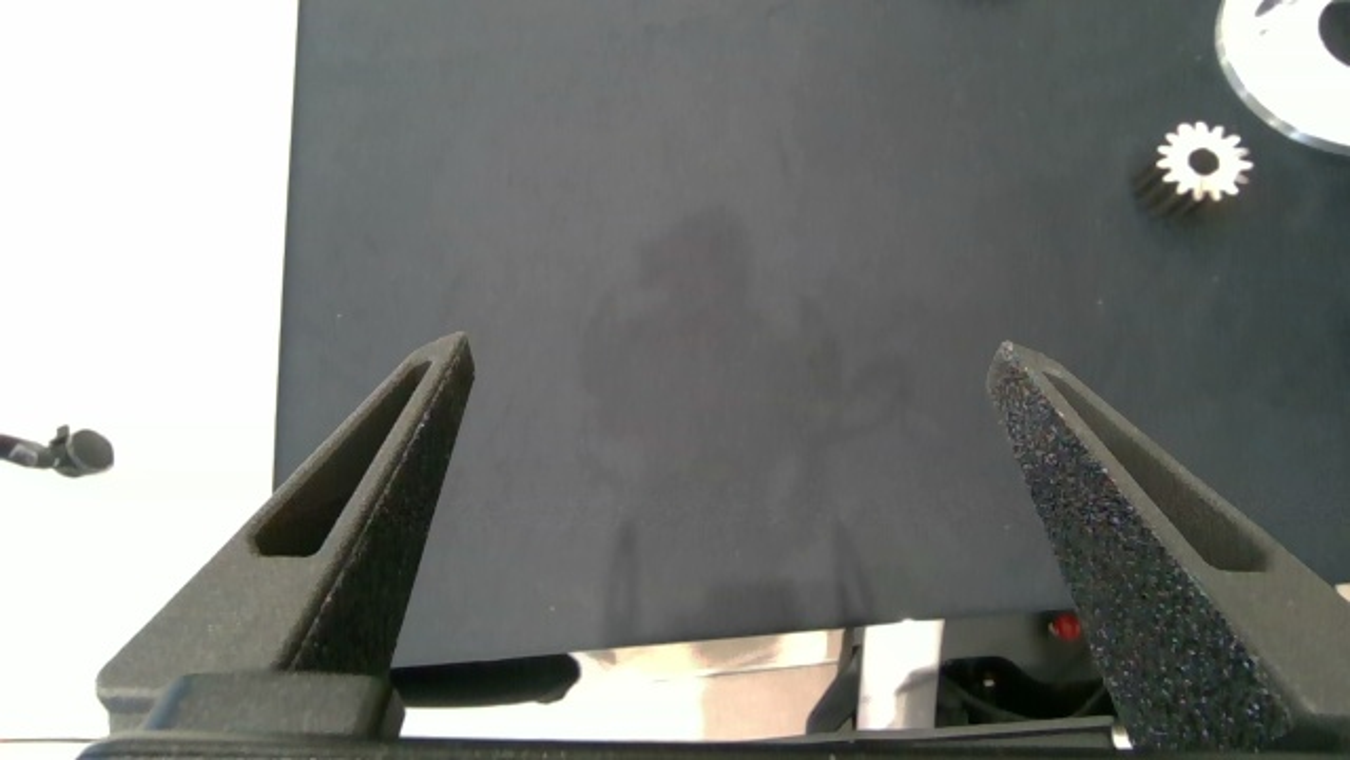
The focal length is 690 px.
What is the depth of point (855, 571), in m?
0.330
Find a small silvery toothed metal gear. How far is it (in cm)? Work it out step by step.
Location: (1192, 178)
Edges: (1159, 146), (1226, 197)
Size in pixels = sqrt((1226 - 1159)^2 + (197 - 146)^2) = 84 px
Actual size: about 4.0 cm
Depth = focal length * actual size / size in pixels = 690 * 4.0 / 84 = 32.9 cm
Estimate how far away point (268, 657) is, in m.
0.064
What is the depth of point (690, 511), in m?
0.344
